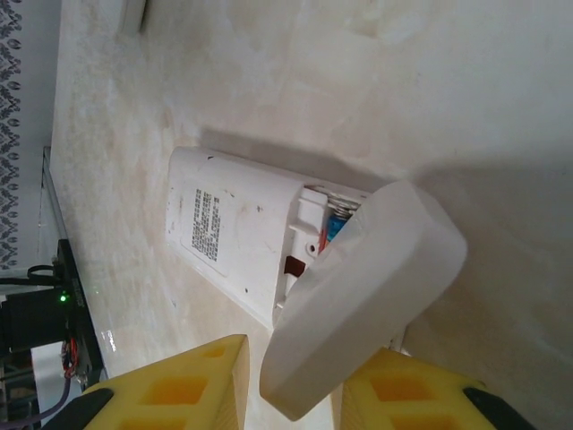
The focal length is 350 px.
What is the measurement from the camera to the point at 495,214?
0.259 ft

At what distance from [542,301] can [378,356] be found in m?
0.036

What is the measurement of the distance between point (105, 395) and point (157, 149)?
0.606 feet

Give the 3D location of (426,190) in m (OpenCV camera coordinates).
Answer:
(0.036, -0.007, 0.091)

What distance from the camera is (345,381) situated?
6.9 cm

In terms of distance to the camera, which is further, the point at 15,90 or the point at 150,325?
the point at 15,90

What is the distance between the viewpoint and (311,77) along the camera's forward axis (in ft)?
0.395

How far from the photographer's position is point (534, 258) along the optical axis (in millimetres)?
74

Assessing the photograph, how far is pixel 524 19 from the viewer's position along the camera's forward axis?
7.3 centimetres

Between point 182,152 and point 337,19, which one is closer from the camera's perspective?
point 337,19

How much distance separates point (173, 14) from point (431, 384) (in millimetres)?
219

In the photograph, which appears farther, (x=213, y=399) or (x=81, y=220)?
(x=81, y=220)

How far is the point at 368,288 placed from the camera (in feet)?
0.200

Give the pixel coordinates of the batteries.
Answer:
[335, 228]

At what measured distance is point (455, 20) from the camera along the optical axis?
84mm

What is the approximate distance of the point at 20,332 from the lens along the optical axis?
0.363 metres

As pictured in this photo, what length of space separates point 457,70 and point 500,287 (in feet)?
0.170

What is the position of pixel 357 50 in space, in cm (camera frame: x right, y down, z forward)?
(2.1, -5.1, 10.5)
